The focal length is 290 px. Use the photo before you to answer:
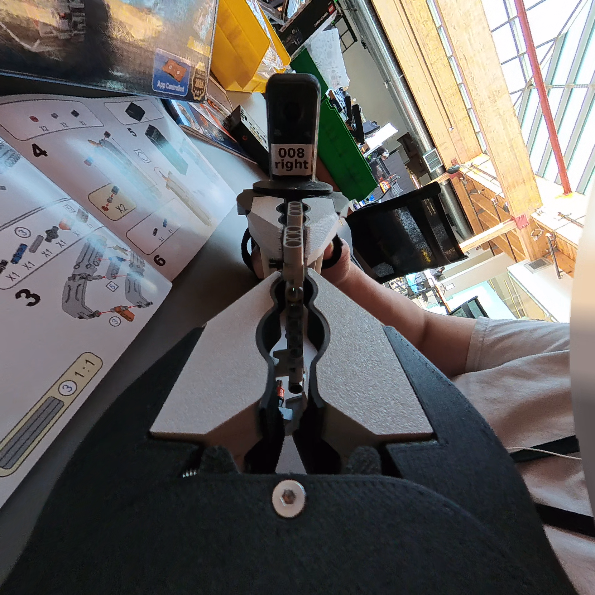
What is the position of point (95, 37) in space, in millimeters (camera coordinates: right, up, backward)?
(-113, 145, -161)

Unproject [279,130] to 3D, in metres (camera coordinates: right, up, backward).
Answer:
(-0.016, 0.146, -0.251)

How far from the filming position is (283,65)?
1.944 ft

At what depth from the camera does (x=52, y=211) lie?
135 millimetres

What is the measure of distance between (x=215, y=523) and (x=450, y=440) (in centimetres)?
4.9

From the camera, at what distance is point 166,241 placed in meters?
0.20

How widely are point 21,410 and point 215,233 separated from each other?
7.60 inches

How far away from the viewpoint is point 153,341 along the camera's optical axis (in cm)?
16.7

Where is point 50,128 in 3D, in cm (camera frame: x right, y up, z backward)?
(-14.1, 9.6, -16.4)

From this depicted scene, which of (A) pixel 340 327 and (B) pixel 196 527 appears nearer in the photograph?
(B) pixel 196 527

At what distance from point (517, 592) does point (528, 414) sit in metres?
0.36

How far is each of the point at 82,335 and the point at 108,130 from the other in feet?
0.54

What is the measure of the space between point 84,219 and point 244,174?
0.27 meters

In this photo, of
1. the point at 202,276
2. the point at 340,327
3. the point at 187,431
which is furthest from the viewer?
the point at 202,276

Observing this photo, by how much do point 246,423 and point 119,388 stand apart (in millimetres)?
105

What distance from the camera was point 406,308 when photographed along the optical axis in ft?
1.43

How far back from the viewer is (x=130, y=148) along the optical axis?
21.9 cm

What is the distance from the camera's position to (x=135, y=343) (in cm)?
15.8

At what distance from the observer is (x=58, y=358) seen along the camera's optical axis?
0.12 m

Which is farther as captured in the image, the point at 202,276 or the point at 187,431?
the point at 202,276

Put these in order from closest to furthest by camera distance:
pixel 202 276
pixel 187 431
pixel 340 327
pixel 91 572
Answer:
pixel 91 572, pixel 187 431, pixel 340 327, pixel 202 276

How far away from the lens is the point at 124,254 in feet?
0.52
